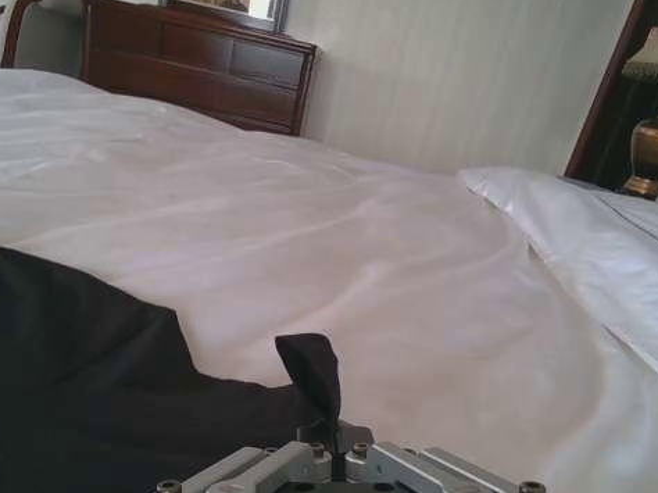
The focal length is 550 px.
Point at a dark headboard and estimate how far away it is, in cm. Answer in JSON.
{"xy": [245, 77], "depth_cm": 271.0}
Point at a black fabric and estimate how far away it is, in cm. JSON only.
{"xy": [38, 393], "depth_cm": 26.6}
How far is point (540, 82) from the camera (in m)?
3.05
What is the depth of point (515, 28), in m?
2.95
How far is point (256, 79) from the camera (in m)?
2.71
